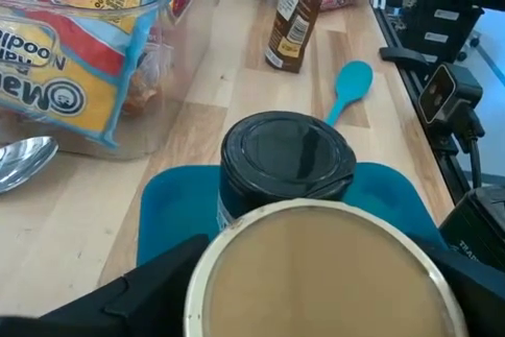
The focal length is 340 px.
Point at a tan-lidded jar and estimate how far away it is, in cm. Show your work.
Position in the image: (320, 297)
Endpoints: (189, 287), (448, 287)
Size in pixels = 448 − 189 = 259 px
Real size ≈ 5.6 cm
Depth = focal length × real size / size in pixels = 340 × 5.6 / 259 = 7.4 cm
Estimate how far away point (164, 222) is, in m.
0.15
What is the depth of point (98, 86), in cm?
21.1
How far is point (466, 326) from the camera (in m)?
0.07
